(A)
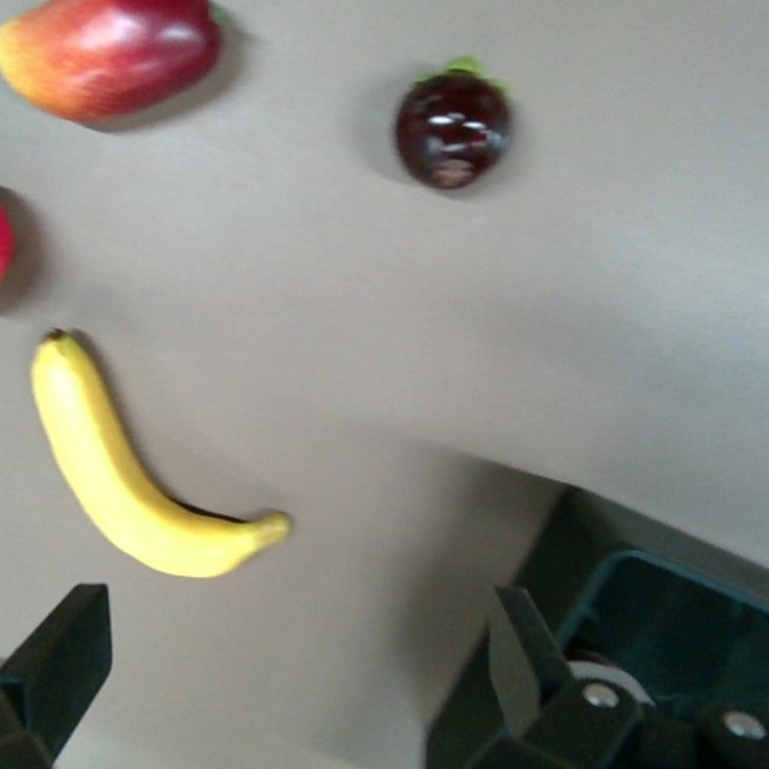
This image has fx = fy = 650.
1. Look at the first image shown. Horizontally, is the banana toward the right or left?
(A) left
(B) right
(A) left
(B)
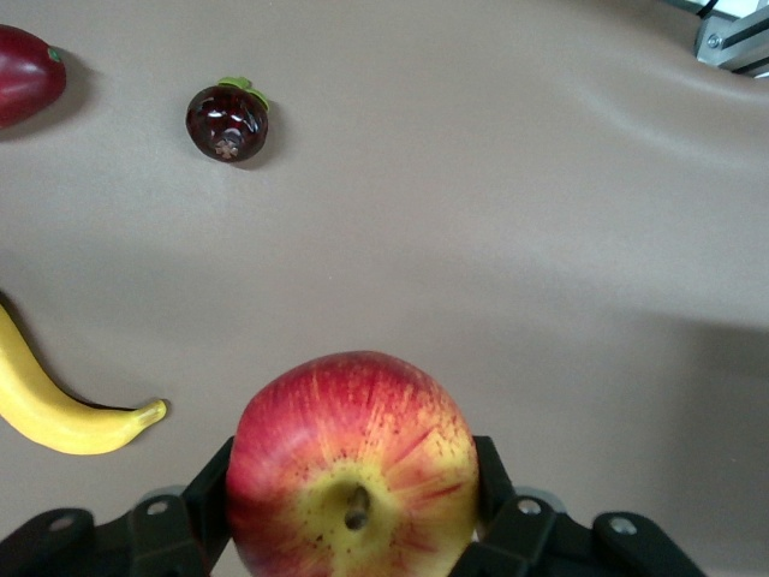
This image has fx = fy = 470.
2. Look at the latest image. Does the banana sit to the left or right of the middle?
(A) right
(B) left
(B) left
